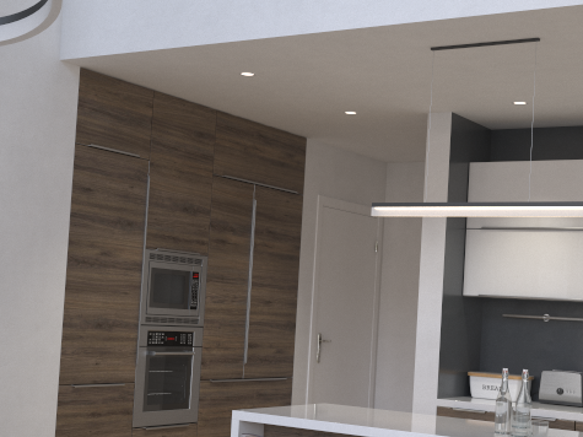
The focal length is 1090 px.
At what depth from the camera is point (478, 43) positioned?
474cm

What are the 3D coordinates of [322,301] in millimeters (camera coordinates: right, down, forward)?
(218, 590, 7724)

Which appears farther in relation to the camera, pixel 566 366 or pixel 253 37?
pixel 566 366

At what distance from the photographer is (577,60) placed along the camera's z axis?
495cm

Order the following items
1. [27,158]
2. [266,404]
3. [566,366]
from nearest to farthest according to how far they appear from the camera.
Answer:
[27,158] → [566,366] → [266,404]

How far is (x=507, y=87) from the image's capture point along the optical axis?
5596mm

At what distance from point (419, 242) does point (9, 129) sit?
12.9 ft

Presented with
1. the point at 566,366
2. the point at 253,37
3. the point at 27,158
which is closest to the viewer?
the point at 253,37

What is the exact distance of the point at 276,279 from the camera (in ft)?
23.7

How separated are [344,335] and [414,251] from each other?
90 centimetres

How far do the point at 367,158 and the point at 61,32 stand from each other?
10.8 ft

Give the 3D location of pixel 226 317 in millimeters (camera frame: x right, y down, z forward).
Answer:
(-405, 616, 6753)

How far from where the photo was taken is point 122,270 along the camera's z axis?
593 centimetres

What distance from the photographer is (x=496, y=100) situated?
592 cm

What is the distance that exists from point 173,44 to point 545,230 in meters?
2.45

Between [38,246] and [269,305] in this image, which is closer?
[38,246]

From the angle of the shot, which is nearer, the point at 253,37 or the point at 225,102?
the point at 253,37

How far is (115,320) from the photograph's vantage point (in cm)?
589

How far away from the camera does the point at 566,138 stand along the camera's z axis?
6557mm

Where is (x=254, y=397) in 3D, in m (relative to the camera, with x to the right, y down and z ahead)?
(-0.24, 1.16, 7.02)

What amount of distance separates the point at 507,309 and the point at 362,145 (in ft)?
5.72

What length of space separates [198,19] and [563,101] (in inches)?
81.0

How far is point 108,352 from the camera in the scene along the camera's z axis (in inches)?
230
